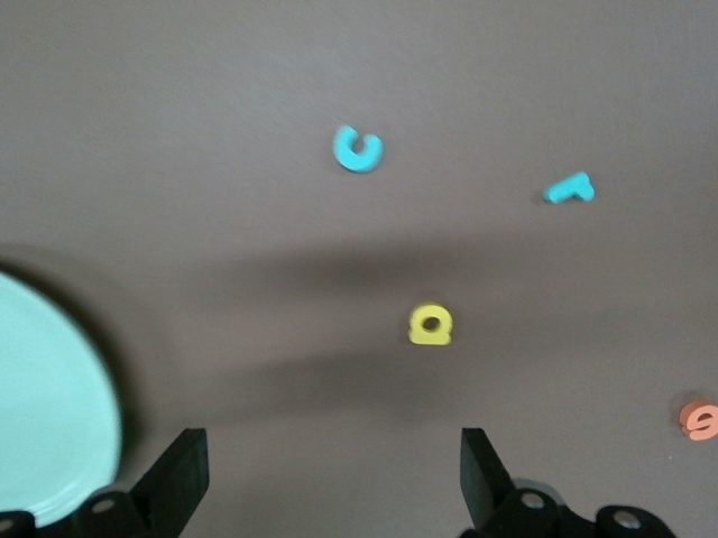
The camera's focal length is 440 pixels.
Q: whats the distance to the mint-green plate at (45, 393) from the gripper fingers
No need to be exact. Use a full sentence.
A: From the fingertips, the distance to the mint-green plate at (45, 393) comes to 20cm.
